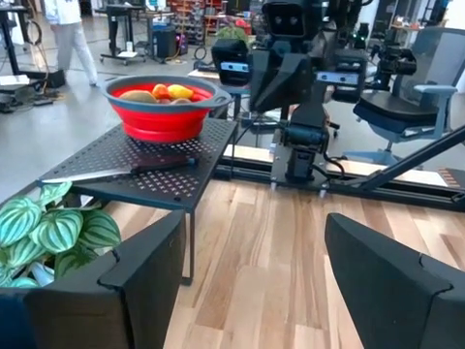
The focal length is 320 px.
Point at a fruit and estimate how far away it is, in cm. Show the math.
Position in the image: (177, 91)
Edge pixels: (169, 92), (193, 92)
Apparent size = 193 - 169 = 24 px
True size ≈ 4.6 cm
Depth = focal length × true size / apparent size = 320 × 4.6 / 24 = 61.3 cm
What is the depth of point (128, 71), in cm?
522.5
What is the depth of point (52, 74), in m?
4.506
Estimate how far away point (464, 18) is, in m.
4.708
